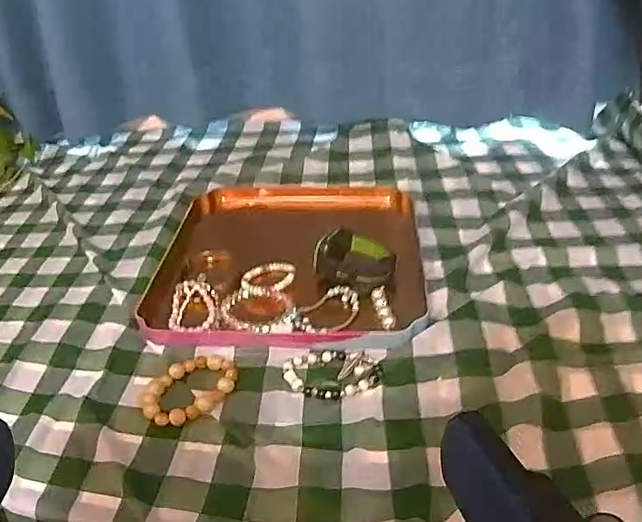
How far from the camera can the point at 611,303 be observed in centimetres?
43.0

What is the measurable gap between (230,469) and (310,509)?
0.062 metres

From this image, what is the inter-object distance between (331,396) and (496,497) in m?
0.294

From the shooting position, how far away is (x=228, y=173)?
2.282 ft

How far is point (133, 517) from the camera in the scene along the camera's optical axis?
29.7 centimetres

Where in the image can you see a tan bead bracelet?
(190,389)

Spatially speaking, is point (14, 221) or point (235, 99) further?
point (235, 99)

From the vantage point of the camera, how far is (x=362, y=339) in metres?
0.415

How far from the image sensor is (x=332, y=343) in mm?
419

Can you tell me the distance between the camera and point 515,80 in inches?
27.27

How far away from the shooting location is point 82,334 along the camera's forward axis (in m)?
0.445

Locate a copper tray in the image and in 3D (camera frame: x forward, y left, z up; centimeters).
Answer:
(302, 200), at (62.4, 2.1, 7.1)

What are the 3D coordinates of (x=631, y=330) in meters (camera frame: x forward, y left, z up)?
(0.409, -0.273, -0.058)

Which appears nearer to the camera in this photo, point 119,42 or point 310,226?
point 310,226

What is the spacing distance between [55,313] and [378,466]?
33.7 cm

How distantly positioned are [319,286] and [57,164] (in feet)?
1.840

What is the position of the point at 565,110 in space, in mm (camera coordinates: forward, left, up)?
(697, -360, 212)

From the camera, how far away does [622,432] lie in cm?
32.7

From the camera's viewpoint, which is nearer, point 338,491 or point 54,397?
point 338,491

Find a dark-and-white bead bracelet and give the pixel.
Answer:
(332, 374)
